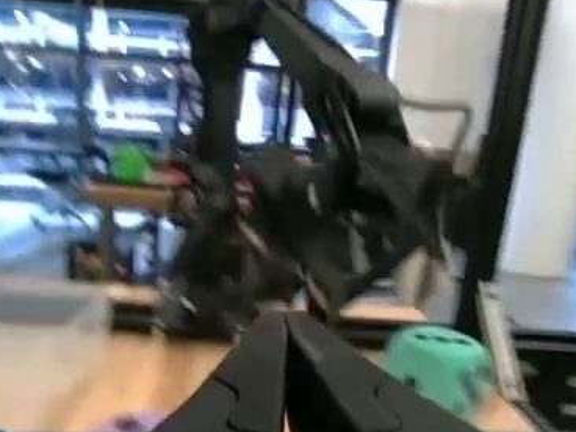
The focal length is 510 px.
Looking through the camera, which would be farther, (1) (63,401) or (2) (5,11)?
(2) (5,11)

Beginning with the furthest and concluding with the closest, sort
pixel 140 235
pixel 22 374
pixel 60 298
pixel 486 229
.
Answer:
pixel 140 235 → pixel 486 229 → pixel 60 298 → pixel 22 374

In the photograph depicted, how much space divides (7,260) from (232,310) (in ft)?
11.044

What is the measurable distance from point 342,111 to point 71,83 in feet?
13.564

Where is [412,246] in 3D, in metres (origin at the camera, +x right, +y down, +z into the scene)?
(0.099, 0.025, 0.418)

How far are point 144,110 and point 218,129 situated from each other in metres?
3.714

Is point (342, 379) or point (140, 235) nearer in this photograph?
point (342, 379)

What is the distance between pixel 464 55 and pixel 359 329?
392.0 cm

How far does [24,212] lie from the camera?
4195mm

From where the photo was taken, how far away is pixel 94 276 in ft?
7.723

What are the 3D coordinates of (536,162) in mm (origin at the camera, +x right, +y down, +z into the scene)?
(1840, -396, 3976)

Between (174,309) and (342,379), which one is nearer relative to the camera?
(342,379)

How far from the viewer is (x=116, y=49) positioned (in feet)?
13.121

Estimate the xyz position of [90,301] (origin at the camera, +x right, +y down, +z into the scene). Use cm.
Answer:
(-25.0, 10.7, 61.5)

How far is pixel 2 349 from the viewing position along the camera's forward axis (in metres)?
0.471

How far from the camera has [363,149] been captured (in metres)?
0.432

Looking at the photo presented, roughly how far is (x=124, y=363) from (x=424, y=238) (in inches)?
14.68

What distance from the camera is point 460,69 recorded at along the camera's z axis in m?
4.170

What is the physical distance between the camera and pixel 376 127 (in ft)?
1.487

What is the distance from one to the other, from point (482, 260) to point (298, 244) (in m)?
0.357

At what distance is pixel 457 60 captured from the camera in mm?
4156

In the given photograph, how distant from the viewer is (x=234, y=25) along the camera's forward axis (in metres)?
0.573

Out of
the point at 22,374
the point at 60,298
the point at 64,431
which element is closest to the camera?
the point at 64,431
